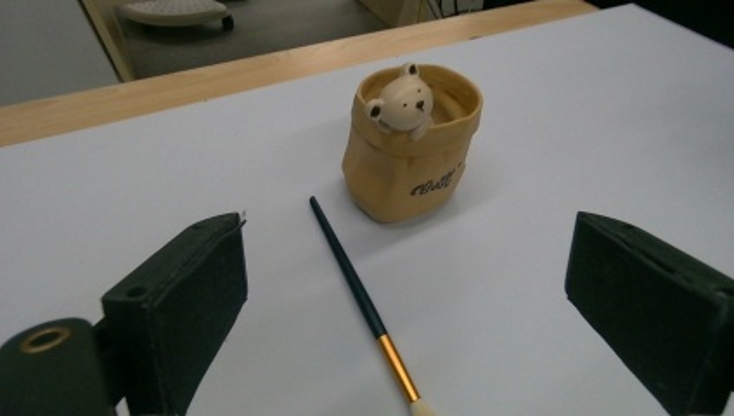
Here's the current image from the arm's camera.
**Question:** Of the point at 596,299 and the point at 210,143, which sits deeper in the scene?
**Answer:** the point at 210,143

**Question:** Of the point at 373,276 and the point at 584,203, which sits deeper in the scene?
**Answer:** the point at 584,203

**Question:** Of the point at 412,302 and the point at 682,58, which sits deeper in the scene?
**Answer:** the point at 682,58

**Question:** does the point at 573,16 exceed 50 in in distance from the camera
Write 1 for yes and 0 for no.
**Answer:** 0

